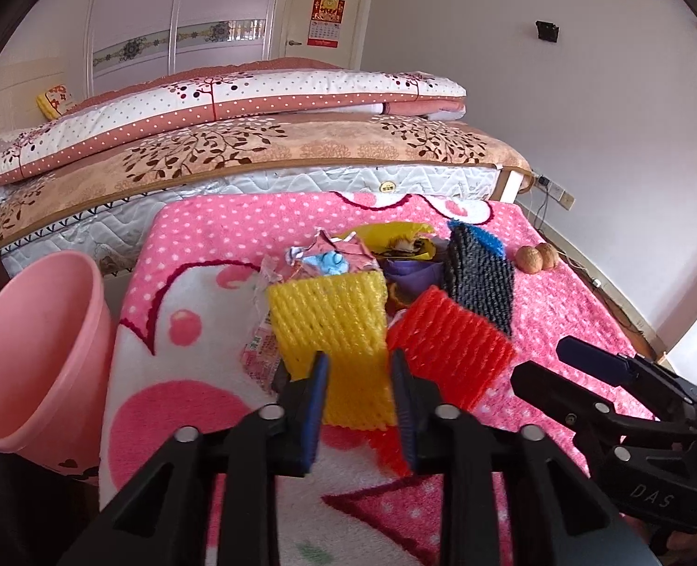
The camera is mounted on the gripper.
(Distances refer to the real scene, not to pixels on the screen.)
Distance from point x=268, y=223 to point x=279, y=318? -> ~19.6 centimeters.
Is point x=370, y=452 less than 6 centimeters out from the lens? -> No.
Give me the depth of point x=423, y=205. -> ~36.3 centimeters.
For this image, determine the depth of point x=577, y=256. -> ~127.1 centimeters.
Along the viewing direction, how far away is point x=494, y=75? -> ~139.2 centimeters.
